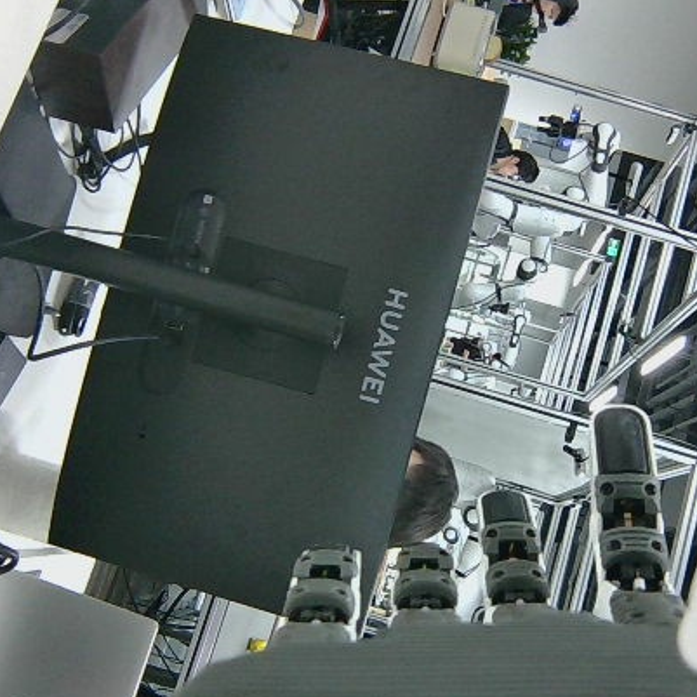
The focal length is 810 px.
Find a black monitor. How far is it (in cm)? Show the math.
Position in the image: (233, 447)
Endpoints: (201, 588), (345, 51)
Span in the image = sqrt((345 - 201)**2 + (588 - 51)**2) = 556 px
Physical span ~ 52.4 cm
Distance from the camera = focal length * physical span / span in the image = 810 * 52.4 / 556 = 76.3 cm
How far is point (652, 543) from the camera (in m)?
0.197
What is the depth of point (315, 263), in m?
0.749
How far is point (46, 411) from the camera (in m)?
0.920
